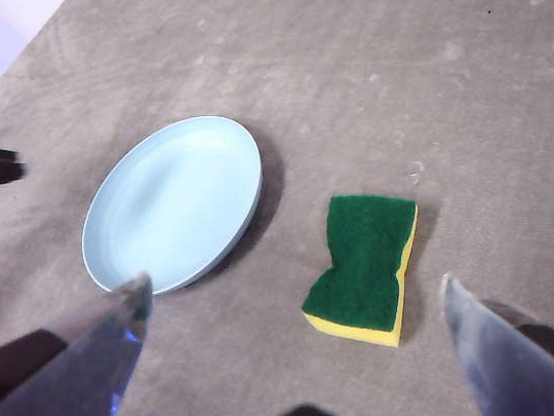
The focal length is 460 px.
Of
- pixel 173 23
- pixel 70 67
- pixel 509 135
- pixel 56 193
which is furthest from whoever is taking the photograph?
pixel 70 67

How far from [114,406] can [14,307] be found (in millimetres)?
529

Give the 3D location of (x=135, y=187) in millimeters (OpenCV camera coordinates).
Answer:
(-152, -22, 510)

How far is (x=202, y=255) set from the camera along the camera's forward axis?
42.9 cm

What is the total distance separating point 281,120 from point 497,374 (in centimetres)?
41.7

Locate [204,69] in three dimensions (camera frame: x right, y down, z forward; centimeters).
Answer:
(-9.2, -17.6, 59.1)

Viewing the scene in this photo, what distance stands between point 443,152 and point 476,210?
2.42 inches

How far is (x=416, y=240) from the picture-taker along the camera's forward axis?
351 millimetres

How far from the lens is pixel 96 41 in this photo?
0.755m

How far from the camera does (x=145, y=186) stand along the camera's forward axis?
1.669 ft

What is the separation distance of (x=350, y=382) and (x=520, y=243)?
0.281 m

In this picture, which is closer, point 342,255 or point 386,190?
point 342,255

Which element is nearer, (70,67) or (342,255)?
(342,255)

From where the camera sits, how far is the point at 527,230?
0.318m

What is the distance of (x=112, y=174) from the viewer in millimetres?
506

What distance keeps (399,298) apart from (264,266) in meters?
0.130

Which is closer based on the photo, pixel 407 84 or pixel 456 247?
pixel 456 247

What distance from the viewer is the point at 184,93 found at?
581mm

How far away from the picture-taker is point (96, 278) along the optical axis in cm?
45.0

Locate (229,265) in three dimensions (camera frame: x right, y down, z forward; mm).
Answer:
(-42, 51, 416)

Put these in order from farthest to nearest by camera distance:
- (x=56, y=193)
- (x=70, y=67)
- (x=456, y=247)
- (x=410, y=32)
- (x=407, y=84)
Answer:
(x=70, y=67), (x=56, y=193), (x=410, y=32), (x=407, y=84), (x=456, y=247)

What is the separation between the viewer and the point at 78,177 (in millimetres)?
584

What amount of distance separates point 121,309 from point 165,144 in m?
0.437
